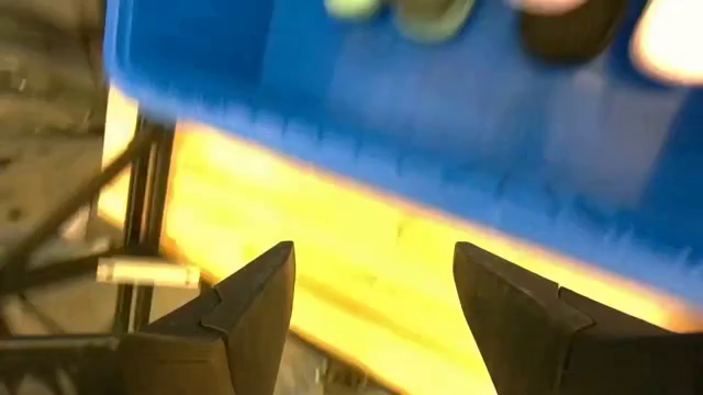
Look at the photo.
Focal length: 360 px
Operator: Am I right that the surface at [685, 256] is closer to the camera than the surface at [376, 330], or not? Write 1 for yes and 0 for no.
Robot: 1
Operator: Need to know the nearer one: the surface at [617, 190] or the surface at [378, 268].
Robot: surface at [617, 190]
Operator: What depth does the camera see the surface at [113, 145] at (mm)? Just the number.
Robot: 672
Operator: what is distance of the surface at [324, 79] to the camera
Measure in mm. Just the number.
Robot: 466
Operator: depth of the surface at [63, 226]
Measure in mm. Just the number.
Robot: 529
